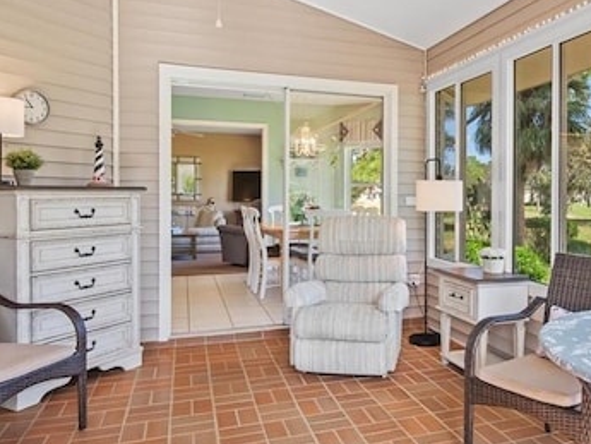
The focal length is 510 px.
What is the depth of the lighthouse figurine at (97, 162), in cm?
375.7
